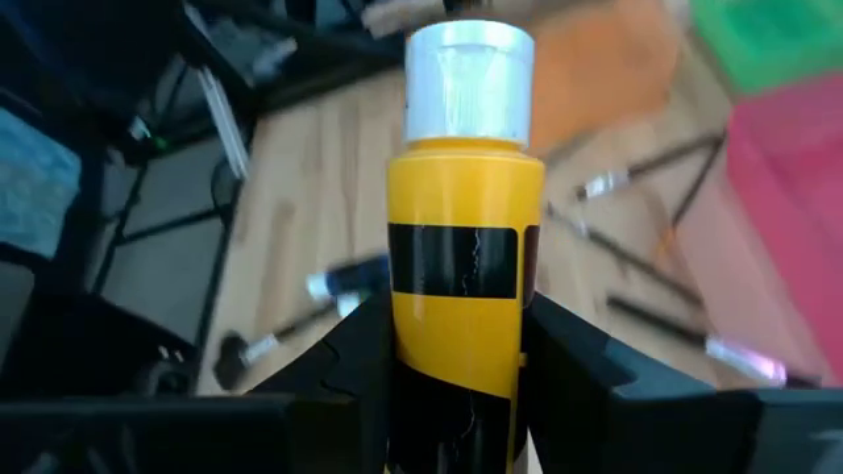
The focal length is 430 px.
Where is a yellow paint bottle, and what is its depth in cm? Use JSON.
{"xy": [464, 178], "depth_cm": 7.6}
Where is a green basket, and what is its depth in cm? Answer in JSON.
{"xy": [773, 38], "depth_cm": 41.2}
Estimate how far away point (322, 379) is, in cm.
6.2
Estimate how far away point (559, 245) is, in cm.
39.3
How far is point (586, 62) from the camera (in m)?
0.491
